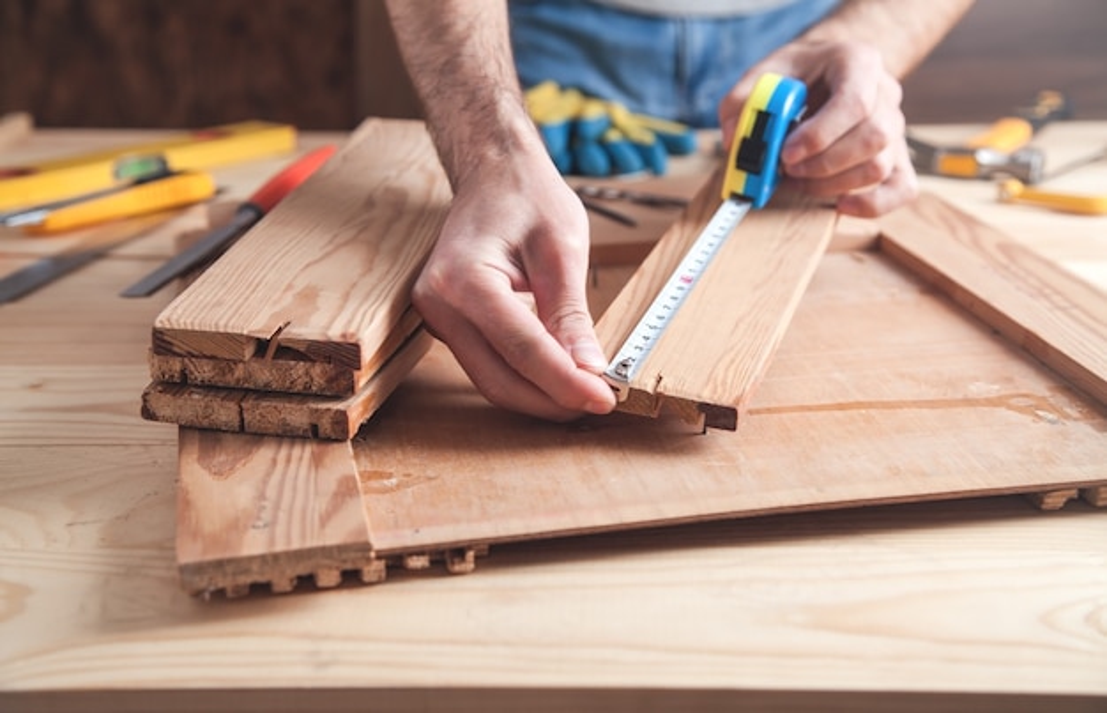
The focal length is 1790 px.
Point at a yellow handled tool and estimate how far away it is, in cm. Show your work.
Pixel: (126, 202)
Edge pixels: (22, 229), (213, 181)
Size in pixels = sqrt((213 - 22)**2 + (229 - 181)**2) = 197 px
Physical size ~ 14.0 cm
Distance from the camera = focal length * physical size / size in pixels = 1790 * 14.0 / 197 = 127.2 cm
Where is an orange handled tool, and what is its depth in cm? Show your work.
Pixel: (234, 225)
Edge pixels: (122, 296), (335, 147)
Size in pixels = sqrt((335 - 122)**2 + (296 - 147)**2) = 260 px
Physical size ~ 16.9 cm
Distance from the camera = focal length * physical size / size in pixels = 1790 * 16.9 / 260 = 116.3 cm
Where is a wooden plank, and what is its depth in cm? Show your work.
Pixel: (322, 260)
Edge pixels: (181, 356), (439, 165)
Size in pixels = sqrt((439 - 181)**2 + (356 - 165)**2) = 321 px
Physical size ~ 17.7 cm
Distance from the camera = focal length * physical size / size in pixels = 1790 * 17.7 / 321 = 98.7 cm
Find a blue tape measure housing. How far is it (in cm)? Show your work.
Pixel: (768, 138)
Edge pixels: (747, 199), (789, 78)
Size in pixels = sqrt((789 - 747)**2 + (199 - 78)**2) = 128 px
Physical size ~ 8.0 cm
Distance from the camera = focal length * physical size / size in pixels = 1790 * 8.0 / 128 = 111.9 cm
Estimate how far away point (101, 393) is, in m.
1.002
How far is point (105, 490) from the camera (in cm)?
91.2
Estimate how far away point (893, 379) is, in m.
0.996
